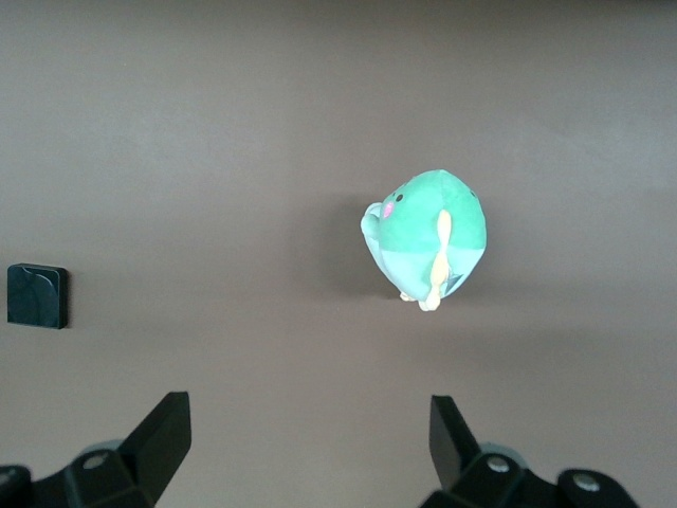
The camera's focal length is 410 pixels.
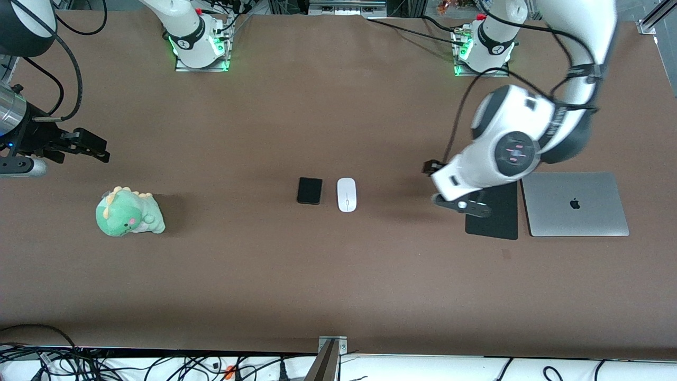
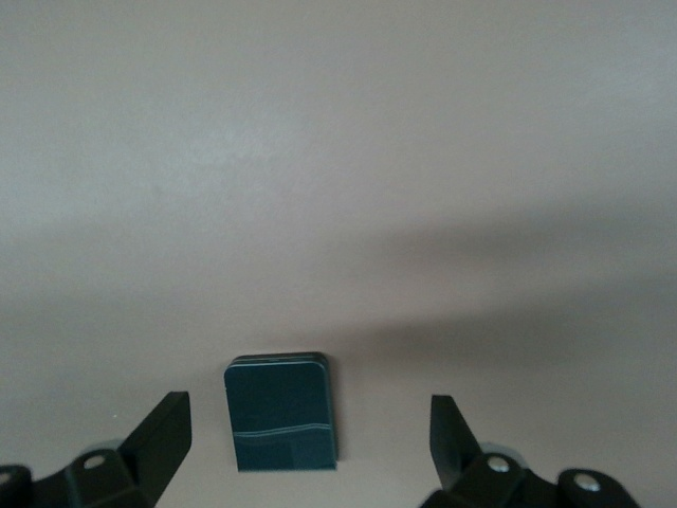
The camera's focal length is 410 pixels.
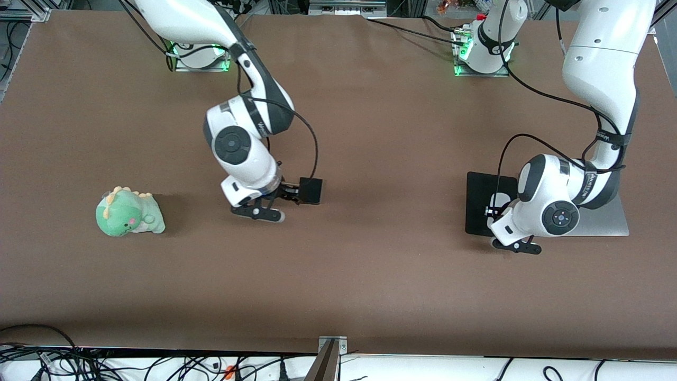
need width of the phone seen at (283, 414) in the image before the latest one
I'd estimate 7.4 centimeters.
